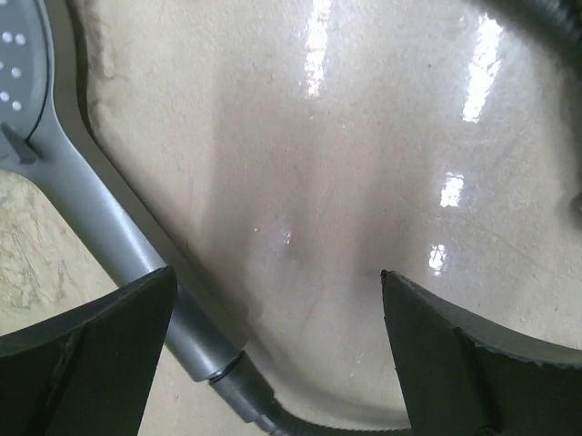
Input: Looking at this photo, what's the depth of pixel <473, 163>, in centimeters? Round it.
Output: It's about 14 centimeters away.
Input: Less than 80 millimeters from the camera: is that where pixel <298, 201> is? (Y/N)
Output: N
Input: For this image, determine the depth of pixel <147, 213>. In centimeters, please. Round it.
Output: The camera is 17 centimeters from pixel <147, 213>.
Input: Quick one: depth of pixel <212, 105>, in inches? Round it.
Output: Somewhere near 6 inches.
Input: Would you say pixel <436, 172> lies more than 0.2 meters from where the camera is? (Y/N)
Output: N
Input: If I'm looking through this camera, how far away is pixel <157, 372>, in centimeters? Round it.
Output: The camera is 20 centimeters from pixel <157, 372>.
